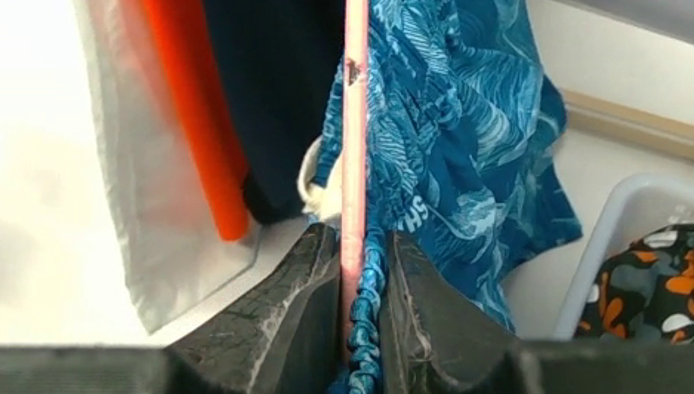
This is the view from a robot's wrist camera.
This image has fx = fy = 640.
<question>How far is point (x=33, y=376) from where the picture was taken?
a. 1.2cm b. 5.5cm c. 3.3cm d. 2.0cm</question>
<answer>c.</answer>
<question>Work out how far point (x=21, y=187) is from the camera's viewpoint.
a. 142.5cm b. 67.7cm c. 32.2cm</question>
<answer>b.</answer>
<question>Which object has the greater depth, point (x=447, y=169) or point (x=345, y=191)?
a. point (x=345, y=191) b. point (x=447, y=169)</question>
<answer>b.</answer>
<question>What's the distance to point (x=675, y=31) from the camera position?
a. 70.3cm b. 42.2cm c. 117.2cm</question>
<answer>a.</answer>
